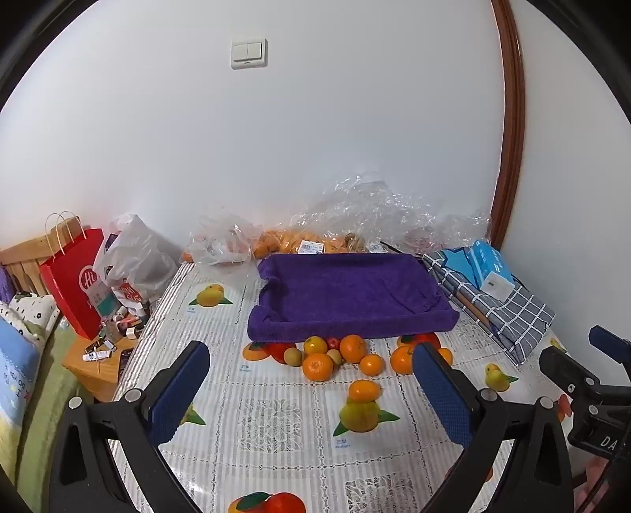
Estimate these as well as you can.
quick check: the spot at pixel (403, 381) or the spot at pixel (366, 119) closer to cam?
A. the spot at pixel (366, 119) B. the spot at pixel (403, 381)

B

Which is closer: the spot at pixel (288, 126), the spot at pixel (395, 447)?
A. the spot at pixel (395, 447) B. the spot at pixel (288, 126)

A

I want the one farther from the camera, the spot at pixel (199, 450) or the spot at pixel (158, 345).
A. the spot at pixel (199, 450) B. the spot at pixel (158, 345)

B

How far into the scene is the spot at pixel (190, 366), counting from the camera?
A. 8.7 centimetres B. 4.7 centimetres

A

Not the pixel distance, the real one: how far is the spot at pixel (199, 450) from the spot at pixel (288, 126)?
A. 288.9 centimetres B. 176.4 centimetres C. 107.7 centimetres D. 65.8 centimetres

D

